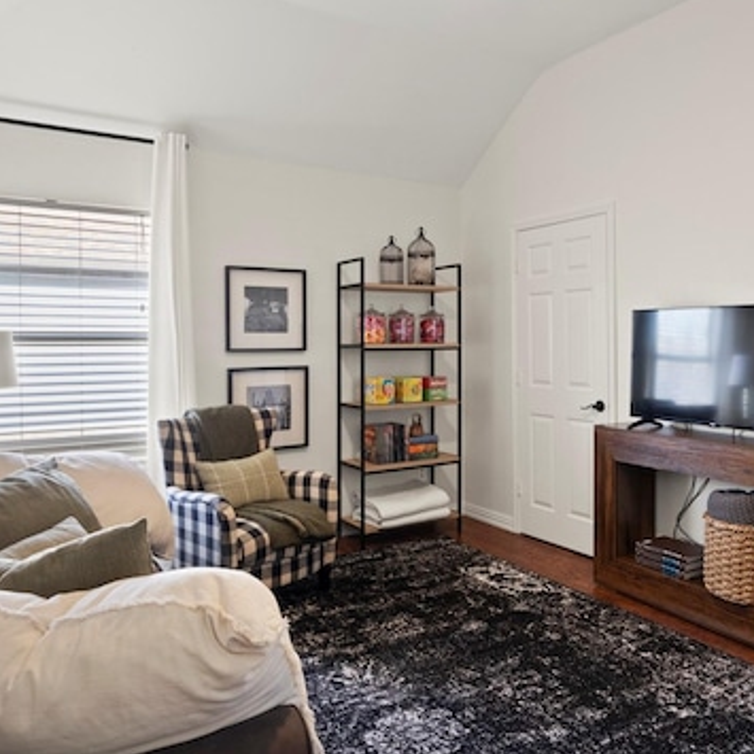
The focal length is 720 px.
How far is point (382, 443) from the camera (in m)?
4.844
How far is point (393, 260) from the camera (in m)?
4.930
